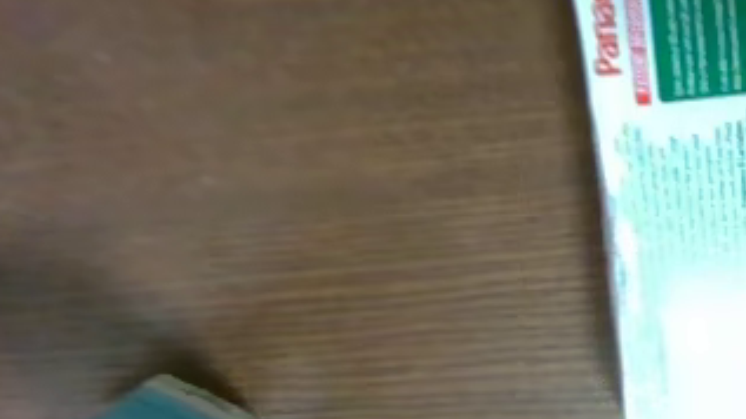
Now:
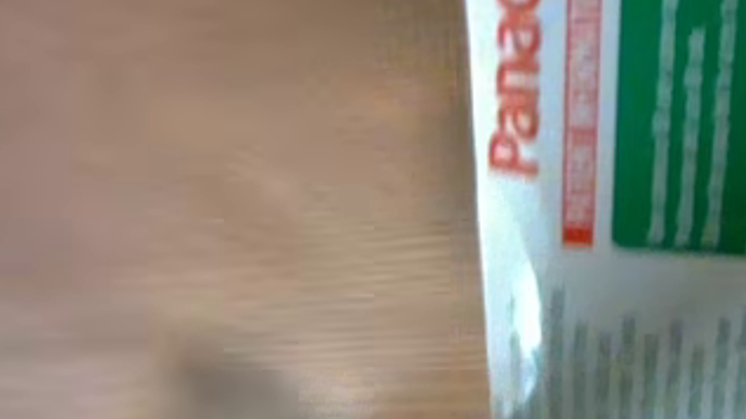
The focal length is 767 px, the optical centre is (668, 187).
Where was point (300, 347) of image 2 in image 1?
[133, 241]
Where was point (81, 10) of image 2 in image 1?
out of view
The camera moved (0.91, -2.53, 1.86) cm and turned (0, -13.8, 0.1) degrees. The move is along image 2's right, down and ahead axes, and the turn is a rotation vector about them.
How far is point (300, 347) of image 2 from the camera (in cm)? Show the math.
In image 1: (133, 241)
Lens distortion: small
Corrected for the turn = (133, 241) rotated by (0, 13.8, -0.1) degrees = (372, 235)
Shift in y = 235 − 347 = -112 px
Pixels from centre = 235 − 187 = 48 px
Depth = (focal length × move down − pixels from centre × move ahead) / shift = (767 × (-2.53) − 48 × 1.86) / (-112) = (-1940.51 − 89.28) / (-112) = -2029.79 / (-112) = 18.1 cm
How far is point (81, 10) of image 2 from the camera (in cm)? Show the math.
In image 1: out of view, so can't triangulate
Estimated depth ≈ 16.6 cm
